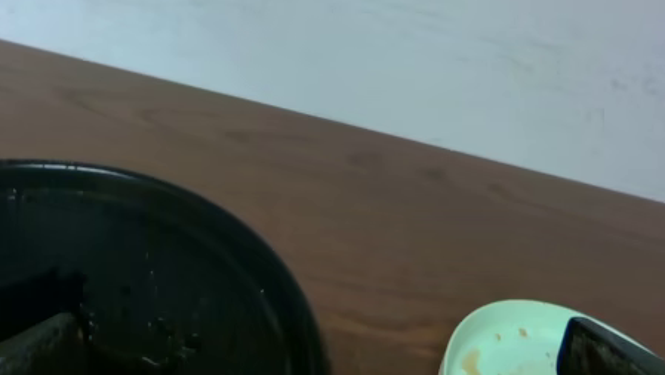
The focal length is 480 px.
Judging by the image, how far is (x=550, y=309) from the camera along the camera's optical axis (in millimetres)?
336

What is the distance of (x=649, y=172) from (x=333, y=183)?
1.398 ft

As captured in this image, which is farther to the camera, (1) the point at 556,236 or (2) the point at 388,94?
(2) the point at 388,94

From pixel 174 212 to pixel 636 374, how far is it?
1.119ft

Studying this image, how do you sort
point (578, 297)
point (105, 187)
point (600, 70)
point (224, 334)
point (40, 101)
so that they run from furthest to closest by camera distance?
point (600, 70)
point (40, 101)
point (578, 297)
point (105, 187)
point (224, 334)

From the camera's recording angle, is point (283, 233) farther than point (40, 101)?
No

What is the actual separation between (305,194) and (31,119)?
0.907 feet

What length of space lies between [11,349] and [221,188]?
0.359 metres

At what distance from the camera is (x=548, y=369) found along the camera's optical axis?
0.320 m

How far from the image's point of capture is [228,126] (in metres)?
0.535

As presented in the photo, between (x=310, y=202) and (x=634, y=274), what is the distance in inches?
12.73

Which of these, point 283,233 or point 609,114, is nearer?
point 283,233

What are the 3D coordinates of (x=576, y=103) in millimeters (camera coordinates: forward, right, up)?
(586, 294, 102)

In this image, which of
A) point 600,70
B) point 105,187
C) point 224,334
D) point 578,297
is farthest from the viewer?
point 600,70

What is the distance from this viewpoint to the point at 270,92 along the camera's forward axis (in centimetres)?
60.3

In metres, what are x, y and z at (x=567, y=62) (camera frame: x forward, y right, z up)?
(0.562, 0.272, 0.144)

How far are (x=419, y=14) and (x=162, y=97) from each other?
1.030ft

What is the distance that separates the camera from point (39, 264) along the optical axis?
0.306 meters

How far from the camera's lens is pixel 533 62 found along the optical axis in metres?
0.565

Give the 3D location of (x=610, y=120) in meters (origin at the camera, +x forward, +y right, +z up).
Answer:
(0.594, 0.339, 0.081)

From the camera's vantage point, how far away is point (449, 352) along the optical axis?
0.287 meters

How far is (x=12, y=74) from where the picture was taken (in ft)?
1.707

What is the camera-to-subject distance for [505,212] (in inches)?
20.39
